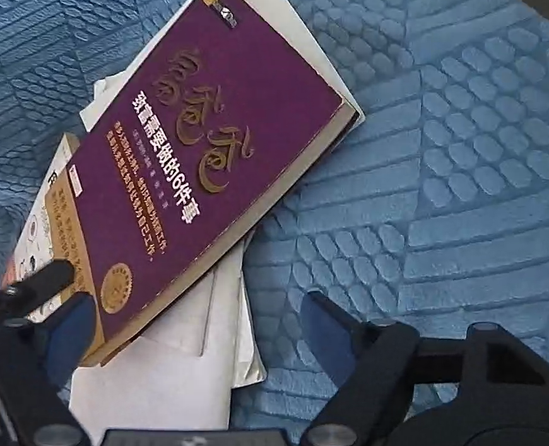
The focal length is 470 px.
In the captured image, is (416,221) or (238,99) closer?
(416,221)

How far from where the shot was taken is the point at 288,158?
21.6 centimetres

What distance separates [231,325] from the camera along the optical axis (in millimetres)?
230

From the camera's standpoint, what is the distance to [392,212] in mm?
185

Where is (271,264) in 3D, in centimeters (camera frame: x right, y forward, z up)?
(-0.1, 22.5, -2.0)

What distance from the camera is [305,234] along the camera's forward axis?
0.213 m

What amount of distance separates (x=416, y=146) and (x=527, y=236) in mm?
59

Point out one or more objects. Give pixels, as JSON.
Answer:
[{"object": "papers", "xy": [164, 387]}]

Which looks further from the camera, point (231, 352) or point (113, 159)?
point (113, 159)

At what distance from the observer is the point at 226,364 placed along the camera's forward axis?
0.741ft

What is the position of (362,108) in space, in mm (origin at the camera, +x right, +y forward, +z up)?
(40, 202, 51)

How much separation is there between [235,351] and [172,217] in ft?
0.272

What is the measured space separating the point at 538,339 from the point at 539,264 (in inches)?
1.02

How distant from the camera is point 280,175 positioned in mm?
217

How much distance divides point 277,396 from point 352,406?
154mm

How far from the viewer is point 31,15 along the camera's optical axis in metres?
0.299

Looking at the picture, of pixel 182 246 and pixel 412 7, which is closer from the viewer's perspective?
pixel 412 7

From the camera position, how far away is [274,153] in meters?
0.222
